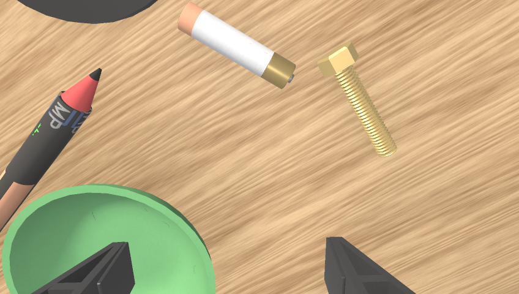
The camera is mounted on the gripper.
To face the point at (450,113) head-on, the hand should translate 8.8 cm right and 4.1 cm up.
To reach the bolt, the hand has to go right.
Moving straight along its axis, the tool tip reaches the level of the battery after 2.9 cm.
